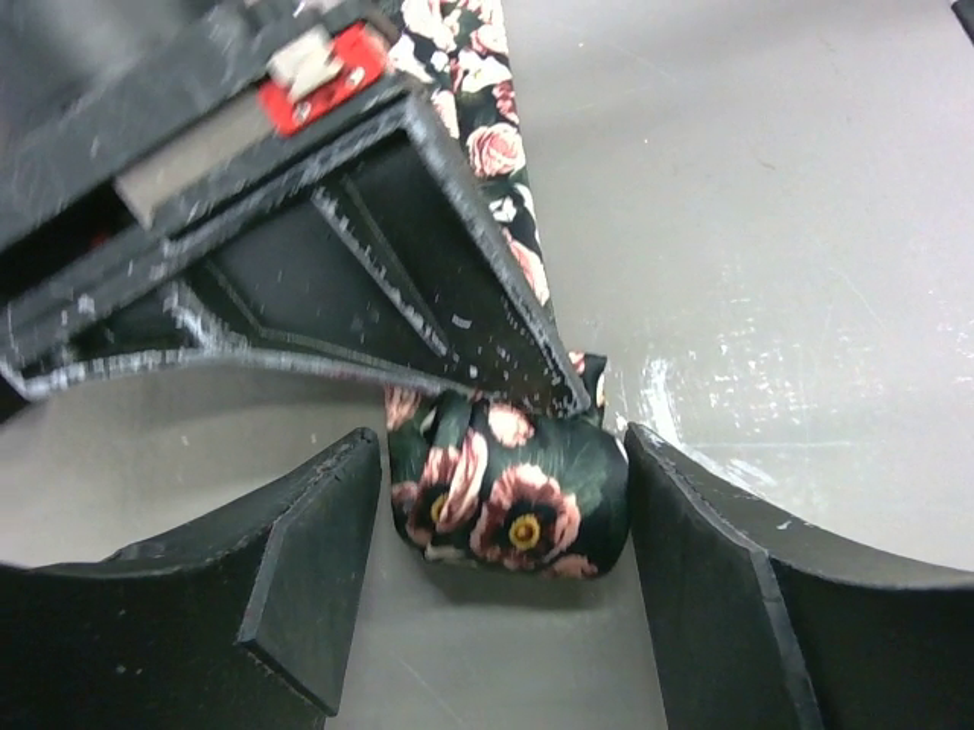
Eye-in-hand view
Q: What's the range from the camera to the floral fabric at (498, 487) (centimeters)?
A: 13
